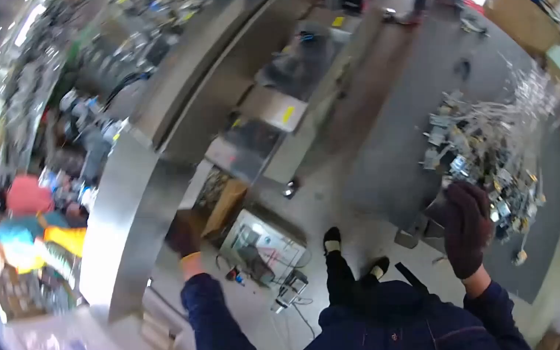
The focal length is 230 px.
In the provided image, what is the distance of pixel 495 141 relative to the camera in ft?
1.255

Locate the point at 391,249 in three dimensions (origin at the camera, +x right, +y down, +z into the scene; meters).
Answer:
(0.666, 0.462, 1.202)

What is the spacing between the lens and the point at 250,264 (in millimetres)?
1150

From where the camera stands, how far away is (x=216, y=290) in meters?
0.436

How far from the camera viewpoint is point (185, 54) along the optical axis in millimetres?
334

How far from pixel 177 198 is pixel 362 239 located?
115.5 cm

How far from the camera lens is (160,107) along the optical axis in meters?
0.342

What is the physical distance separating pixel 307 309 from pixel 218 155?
3.745 ft

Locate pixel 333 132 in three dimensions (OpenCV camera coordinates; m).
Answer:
(0.295, -0.234, 1.217)

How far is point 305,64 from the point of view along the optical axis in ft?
2.345

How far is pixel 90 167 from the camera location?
561 millimetres

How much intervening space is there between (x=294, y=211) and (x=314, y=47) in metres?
0.908

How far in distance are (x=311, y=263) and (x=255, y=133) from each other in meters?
0.876

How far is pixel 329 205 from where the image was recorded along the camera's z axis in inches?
51.92

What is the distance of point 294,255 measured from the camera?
1.179m

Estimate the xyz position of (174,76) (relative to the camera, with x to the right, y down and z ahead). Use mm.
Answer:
(-186, -167, 336)
